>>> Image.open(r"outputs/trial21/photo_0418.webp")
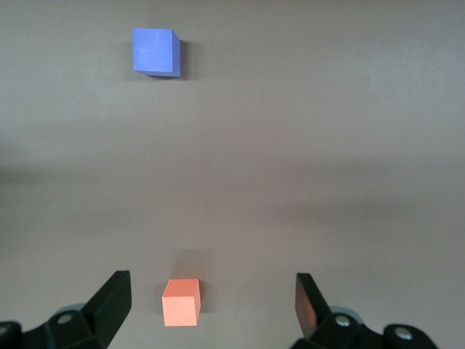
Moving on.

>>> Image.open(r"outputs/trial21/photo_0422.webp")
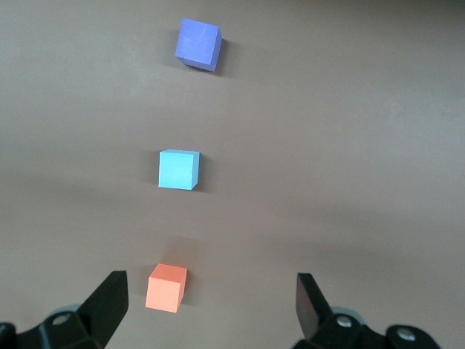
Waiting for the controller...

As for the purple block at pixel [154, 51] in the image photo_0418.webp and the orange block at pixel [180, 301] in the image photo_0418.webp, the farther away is the orange block.
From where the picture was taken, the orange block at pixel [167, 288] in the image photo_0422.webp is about 534 mm away.
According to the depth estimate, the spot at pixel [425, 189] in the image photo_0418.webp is 521 mm from the camera.
